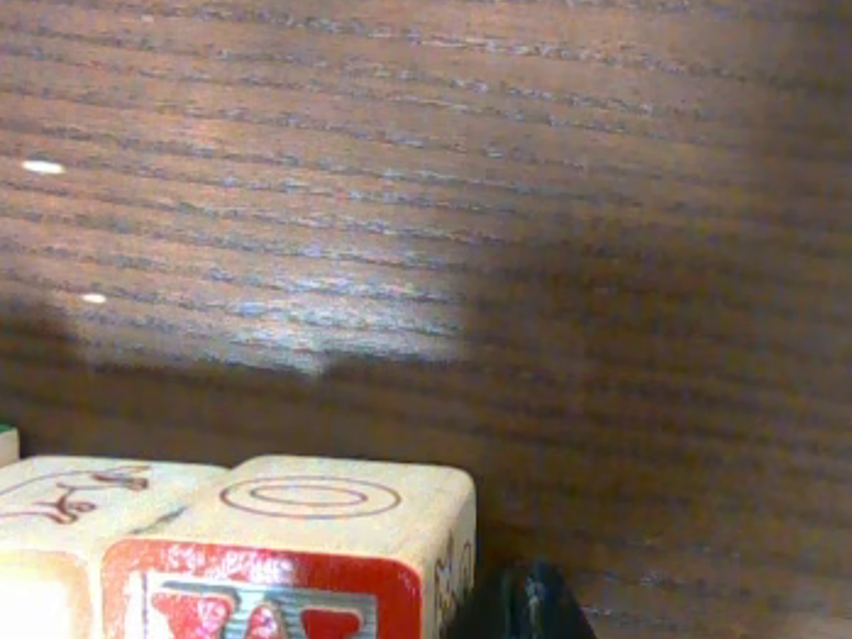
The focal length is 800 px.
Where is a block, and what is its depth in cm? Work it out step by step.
Position in the image: (279, 598)
Opposite edges: (106, 619), (450, 619)
Apparent size = 450 - 106 = 344 px
Actual size ≈ 3.3 cm
Depth = focal length × actual size / apparent size = 800 × 3.3 / 344 = 7.7 cm
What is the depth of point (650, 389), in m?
0.09
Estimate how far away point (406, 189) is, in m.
0.10
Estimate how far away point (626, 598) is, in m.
0.10
